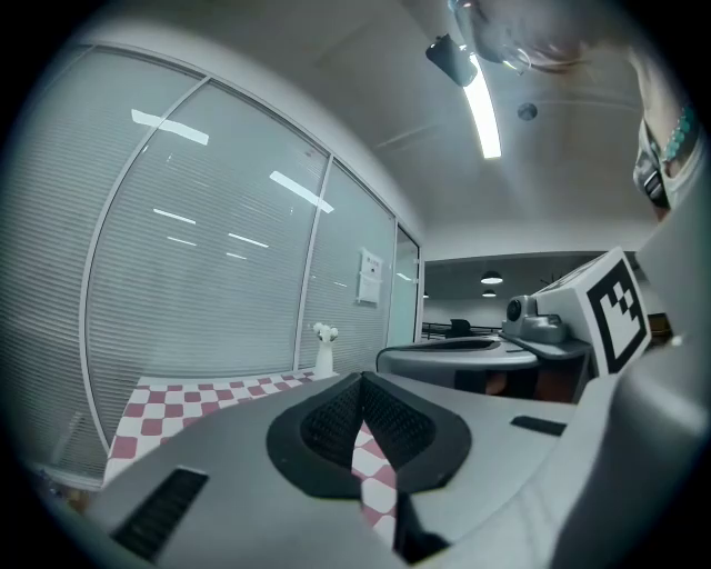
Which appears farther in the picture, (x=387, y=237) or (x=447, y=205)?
(x=447, y=205)

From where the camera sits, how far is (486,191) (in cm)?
200.1

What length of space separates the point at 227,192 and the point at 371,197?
1326mm

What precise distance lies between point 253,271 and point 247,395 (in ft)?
1.897

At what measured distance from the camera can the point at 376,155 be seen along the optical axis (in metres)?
1.707

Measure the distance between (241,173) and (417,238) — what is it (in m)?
2.380

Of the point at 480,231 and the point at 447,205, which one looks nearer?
the point at 480,231

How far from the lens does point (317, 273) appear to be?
3.573 ft

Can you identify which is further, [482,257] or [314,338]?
[482,257]

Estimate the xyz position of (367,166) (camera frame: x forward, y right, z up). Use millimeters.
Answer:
(1568, 91, 1291)

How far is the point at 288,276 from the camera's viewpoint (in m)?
0.935

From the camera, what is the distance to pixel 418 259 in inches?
104.30

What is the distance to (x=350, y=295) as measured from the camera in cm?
133.6

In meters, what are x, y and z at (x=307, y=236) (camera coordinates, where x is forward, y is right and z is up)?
(1.034, -0.331, 0.328)

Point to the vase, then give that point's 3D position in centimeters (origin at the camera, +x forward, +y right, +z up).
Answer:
(323, 353), at (79.2, -17.2, -33.2)

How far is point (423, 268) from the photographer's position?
2655 mm

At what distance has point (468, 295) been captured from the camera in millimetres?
4143

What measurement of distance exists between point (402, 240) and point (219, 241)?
2.050 metres
